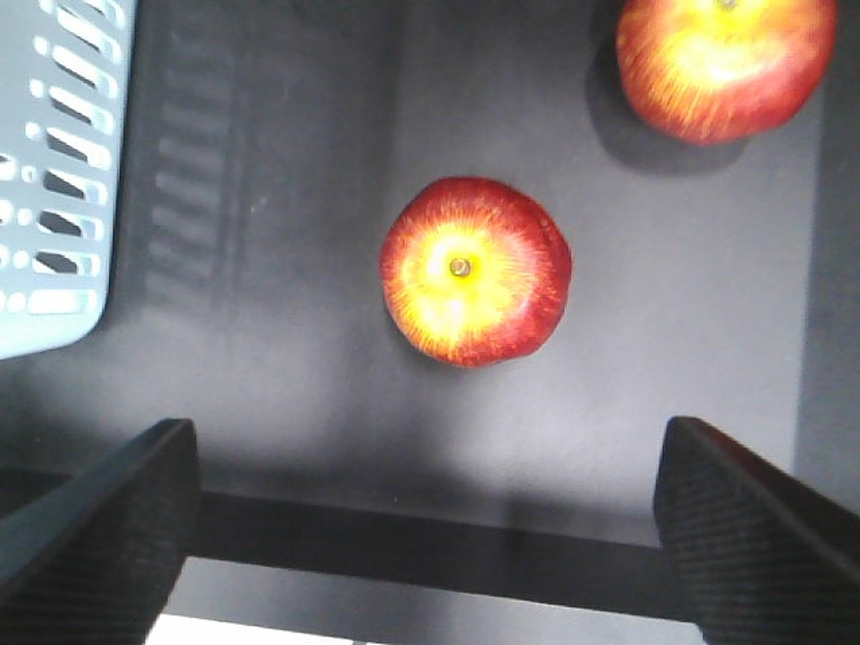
The remaining forward travel before the fingers are even with the gripped apple near (476, 262) is 12 centimeters.
To center on the gripped apple near (476, 262), the arm must translate right.
